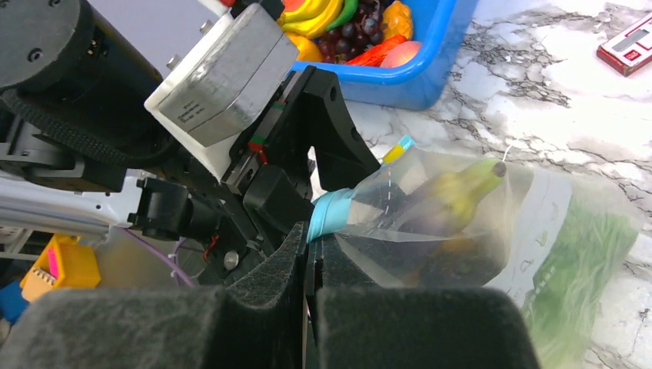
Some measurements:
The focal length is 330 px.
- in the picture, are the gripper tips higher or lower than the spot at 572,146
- lower
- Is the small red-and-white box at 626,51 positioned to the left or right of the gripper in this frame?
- right
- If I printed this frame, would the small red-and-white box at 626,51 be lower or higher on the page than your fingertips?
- higher
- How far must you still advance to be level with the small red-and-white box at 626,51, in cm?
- about 21.9 centimetres
